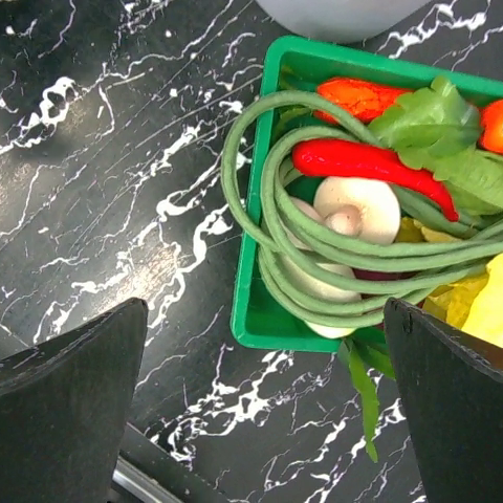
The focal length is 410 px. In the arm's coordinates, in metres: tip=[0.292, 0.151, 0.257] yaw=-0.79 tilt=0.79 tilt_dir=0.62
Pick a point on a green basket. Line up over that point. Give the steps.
Green basket: pixel (263, 325)
Going straight down, the gripper lands at: (227, 253)
Gap right in the picture ≈ 0.029 m
Gap up in the picture ≈ -0.061 m
Picture right, in the arm's axes = (cos(yaw), sin(yaw)) = (cos(-0.79), sin(-0.79)) = (0.704, -0.710)
Picture up, in the arm's axes = (-sin(yaw), cos(yaw)) = (0.710, 0.704)
Move = gap right × picture right + gap up × picture up = 0.029 × (0.704, -0.710) + (-0.061) × (0.710, 0.704) = (-0.023, -0.064) m
Goal = tip + move = (0.292, 0.151) + (-0.023, -0.064) = (0.269, 0.087) m
Length of the move = √((-0.023)² + (-0.064)²) = 0.068 m
Lined up already (within 0.02 m)? 0.068 ≥ 0.02, so no
